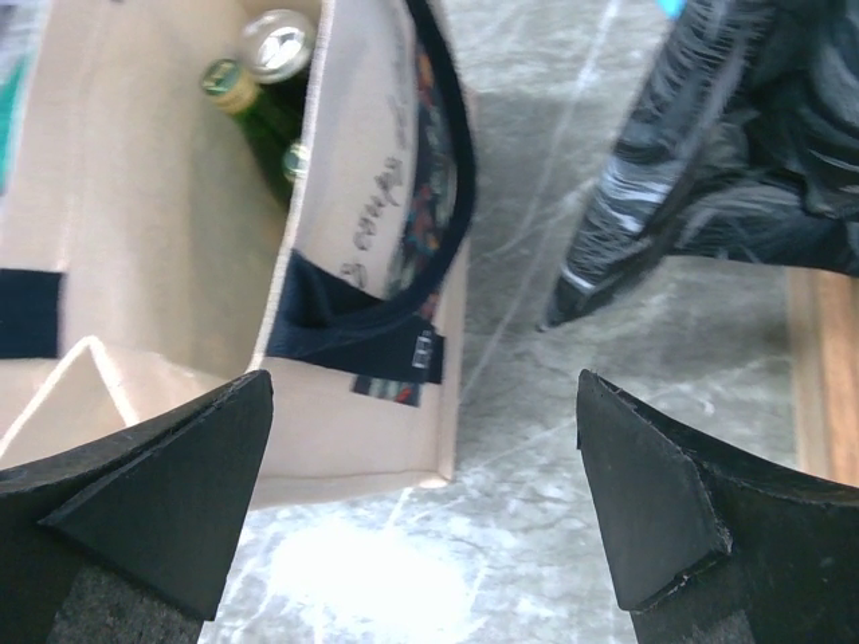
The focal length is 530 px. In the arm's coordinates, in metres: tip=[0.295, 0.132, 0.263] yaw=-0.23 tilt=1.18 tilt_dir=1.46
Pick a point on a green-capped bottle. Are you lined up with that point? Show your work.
Green-capped bottle: pixel (270, 124)
Going straight down, the gripper lands at: (529, 439)
Error right in the picture ~ -0.134 m
Error up in the picture ~ 0.183 m
Picture right, in the arm's axes = (cos(yaw), sin(yaw)) = (cos(-0.23), sin(-0.23)) = (0.974, -0.228)
Picture up, in the arm's axes = (-sin(yaw), cos(yaw)) = (0.228, 0.974)
Move = error right * picture right + error up * picture up = -0.134 * (0.974, -0.228) + 0.183 * (0.228, 0.974) = (-0.089, 0.209) m
Goal = tip + move = (0.295, 0.132) + (-0.089, 0.209) = (0.206, 0.341) m
Distance to move = sqrt((-0.089)**2 + 0.209**2) = 0.227 m
Lined up (within 0.02 m)? 0.227 >= 0.02, so no
